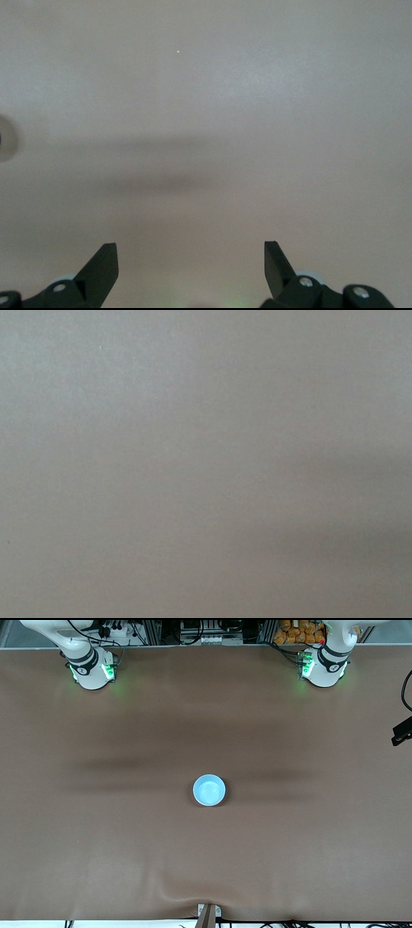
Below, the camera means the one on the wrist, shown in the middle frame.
Question: Does the surface at (389, 454) fall at a range of less than 80 cm from the camera? True or false?
Answer: True

Question: depth from camera for the surface at (353, 583)
Answer in centimeters.
Answer: 58.9 cm

Question: Is the surface at (67, 346) less than 100 cm out from the lens? True or false?
Answer: True

